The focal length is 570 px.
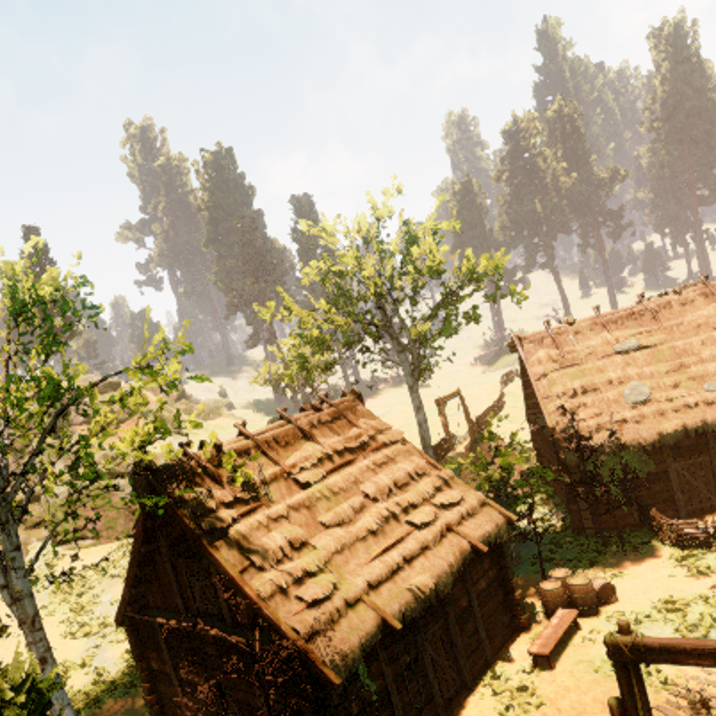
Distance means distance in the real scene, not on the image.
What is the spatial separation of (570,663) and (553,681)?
2.66 ft

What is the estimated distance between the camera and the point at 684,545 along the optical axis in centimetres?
1951

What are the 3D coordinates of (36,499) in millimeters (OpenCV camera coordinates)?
(-22604, 9999, 36324)

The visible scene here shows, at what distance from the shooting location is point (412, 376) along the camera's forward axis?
3345 cm

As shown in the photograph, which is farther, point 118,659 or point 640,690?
point 118,659

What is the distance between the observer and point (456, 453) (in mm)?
39059

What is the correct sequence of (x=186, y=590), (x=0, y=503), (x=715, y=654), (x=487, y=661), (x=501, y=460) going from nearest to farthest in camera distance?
1. (x=715, y=654)
2. (x=0, y=503)
3. (x=186, y=590)
4. (x=487, y=661)
5. (x=501, y=460)

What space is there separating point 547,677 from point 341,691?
6.38 meters

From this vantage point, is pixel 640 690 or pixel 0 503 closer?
pixel 640 690

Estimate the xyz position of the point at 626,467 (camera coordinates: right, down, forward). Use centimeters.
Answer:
(977, 429, 2264)

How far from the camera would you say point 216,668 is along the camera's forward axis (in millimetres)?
13202

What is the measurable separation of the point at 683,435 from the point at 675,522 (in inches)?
150

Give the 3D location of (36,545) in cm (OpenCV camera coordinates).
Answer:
(-2119, 1243, 3374)

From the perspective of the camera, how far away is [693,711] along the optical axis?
490 inches

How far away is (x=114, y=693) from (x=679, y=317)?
26.0 metres

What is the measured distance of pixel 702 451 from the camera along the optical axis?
73.5 ft

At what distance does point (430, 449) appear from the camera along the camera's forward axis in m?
33.5

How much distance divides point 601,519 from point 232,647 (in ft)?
52.3

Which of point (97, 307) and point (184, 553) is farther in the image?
point (184, 553)

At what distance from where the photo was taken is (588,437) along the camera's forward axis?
20.9 m

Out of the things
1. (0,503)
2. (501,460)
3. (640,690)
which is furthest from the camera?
(501,460)

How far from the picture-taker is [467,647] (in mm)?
14907

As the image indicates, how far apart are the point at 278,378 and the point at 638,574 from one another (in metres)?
36.9
